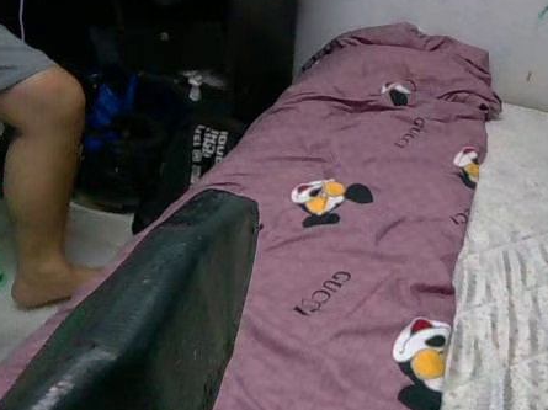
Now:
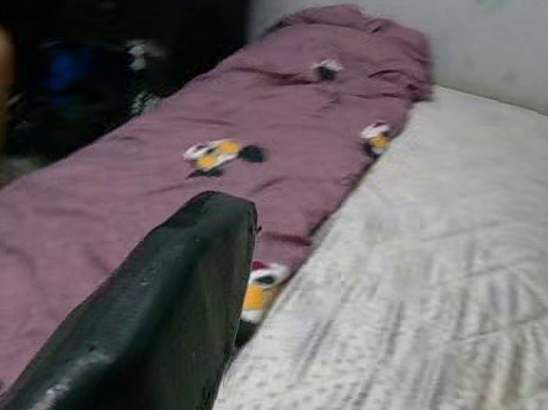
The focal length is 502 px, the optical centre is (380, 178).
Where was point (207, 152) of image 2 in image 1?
[311, 193]
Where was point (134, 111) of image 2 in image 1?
[195, 146]
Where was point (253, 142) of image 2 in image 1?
[355, 179]
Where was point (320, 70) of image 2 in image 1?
[392, 94]
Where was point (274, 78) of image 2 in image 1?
[348, 105]
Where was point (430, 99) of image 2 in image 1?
[498, 117]
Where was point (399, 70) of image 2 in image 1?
[468, 90]
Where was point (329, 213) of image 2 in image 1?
[456, 255]
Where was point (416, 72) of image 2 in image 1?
[483, 90]
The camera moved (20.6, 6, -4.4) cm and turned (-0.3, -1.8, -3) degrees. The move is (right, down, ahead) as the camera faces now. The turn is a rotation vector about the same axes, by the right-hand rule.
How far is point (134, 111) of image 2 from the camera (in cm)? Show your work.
In image 1: (195, 146)
Lens distortion: small
Corrected for the turn = (195, 146) rotated by (0.3, 1.8, 3) degrees = (215, 135)
Disparity in x = 215 − 134 = 81 px
Pixels from centre = 215 − 380 = -165 px
Depth = (focal length × move right − pixels from centre × move ahead) / disparity = (502 × 20.6 − (-165) × (-4.4)) / 81 = (10341.2 − 726) / 81 = 9615.2 / 81 = 118.7 cm
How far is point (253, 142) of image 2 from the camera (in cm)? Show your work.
In image 1: (355, 179)
Lens distortion: small
Corrected for the turn = (355, 179) rotated by (0.3, 1.8, 3) degrees = (371, 175)
Disparity in x = 371 − 253 = 118 px
Pixels from centre = 371 − 380 = -9 px
Depth = (focal length × move right − pixels from centre × move ahead) / disparity = (502 × 20.6 − (-9) × (-4.4)) / 118 = (10341.2 − 39.6) / 118 = 10301.6 / 118 = 87.3 cm
